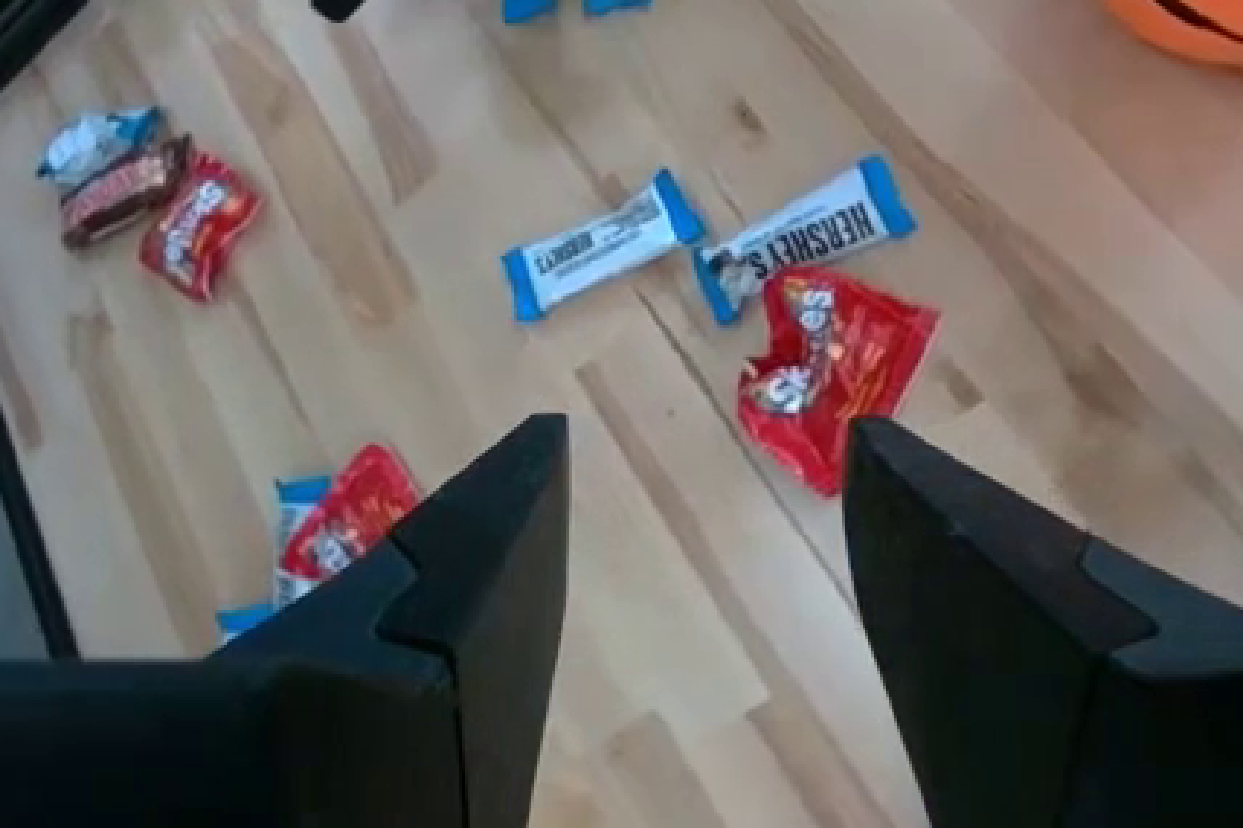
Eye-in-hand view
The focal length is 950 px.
Q: real length of the red candy at (190,239)? A rough figure will do. Tell me briefly.
A: around 69 mm
Q: How wide must the gripper open to fit around the red candy at (190,239)? A rough figure will do. Tell me briefly.
A: 37 mm
Q: ok so the red candy at (190,239) and the red packet at (829,376), which one is further away from the camera in this shot
Answer in a sentence.
A: The red candy sits farther back.
